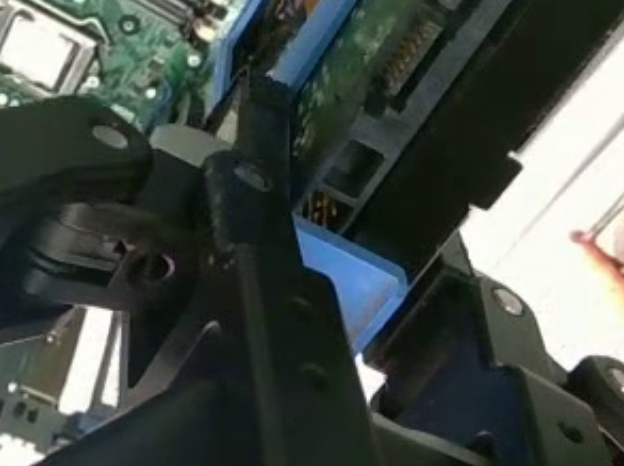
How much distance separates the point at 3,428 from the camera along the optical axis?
40.3 centimetres

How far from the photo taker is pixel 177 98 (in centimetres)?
46.1

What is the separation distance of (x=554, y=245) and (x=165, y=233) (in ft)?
1.582

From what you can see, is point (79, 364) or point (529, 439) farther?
point (79, 364)

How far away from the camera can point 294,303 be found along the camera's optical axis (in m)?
0.093

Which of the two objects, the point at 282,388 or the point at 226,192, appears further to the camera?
the point at 226,192

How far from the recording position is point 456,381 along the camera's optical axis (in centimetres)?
12.0

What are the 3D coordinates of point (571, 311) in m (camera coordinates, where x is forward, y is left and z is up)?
(0.591, -0.179, -0.054)

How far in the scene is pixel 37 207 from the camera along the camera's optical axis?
9.8cm

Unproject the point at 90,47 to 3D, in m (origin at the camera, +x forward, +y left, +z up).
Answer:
(0.447, 0.119, 0.100)

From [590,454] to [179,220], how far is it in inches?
2.37

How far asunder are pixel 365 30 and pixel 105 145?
0.048m

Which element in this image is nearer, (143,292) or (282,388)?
(282,388)

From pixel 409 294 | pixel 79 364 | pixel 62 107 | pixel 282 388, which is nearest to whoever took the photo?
pixel 282 388

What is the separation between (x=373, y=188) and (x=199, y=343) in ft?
0.145

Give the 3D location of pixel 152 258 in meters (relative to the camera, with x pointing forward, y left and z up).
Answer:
(0.112, 0.021, -0.003)

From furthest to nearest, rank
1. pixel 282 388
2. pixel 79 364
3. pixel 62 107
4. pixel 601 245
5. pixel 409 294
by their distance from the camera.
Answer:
pixel 601 245 > pixel 79 364 > pixel 409 294 > pixel 62 107 > pixel 282 388

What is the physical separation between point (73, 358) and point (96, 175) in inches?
15.63

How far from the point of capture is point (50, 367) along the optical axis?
46.0 cm

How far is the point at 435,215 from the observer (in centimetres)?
13.1

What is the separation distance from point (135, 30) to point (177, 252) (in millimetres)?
360

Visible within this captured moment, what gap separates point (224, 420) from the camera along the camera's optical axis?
83 mm

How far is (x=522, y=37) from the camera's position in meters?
0.116
